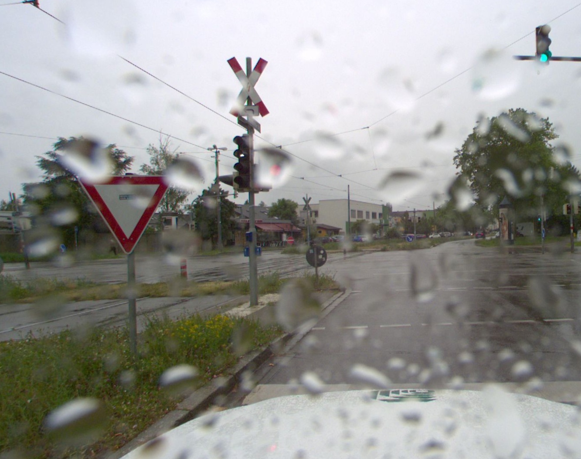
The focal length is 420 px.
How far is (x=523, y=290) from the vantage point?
9360 mm

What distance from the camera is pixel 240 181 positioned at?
945 centimetres

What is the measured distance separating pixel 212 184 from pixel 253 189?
149 ft

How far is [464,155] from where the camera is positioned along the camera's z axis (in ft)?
160

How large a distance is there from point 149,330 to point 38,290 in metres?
8.89

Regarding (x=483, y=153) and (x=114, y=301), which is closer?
(x=114, y=301)

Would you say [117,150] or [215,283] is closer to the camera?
[215,283]

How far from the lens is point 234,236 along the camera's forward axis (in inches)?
2810

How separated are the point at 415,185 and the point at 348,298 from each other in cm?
2701

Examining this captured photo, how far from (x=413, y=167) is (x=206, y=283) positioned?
25.1 m

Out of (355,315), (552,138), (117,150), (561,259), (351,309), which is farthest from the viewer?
(117,150)

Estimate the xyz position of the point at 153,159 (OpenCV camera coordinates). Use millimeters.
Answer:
(-14339, -7646, 52004)

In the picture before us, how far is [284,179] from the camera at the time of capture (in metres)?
9.66

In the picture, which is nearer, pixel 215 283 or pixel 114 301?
pixel 114 301

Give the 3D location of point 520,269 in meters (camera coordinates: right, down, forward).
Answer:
(8.47, 1.48, 14.21)

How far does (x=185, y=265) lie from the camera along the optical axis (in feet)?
50.0

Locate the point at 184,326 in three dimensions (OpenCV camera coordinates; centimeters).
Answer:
(-132, 127, 611)

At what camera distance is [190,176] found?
54.4 metres

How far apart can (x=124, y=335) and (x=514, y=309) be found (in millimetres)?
6299

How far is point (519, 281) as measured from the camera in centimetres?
1103

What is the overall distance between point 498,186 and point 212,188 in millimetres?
33165

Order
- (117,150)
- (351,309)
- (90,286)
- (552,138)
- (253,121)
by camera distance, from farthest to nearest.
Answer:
(117,150) → (552,138) → (90,286) → (351,309) → (253,121)

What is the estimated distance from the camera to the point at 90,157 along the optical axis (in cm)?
7888
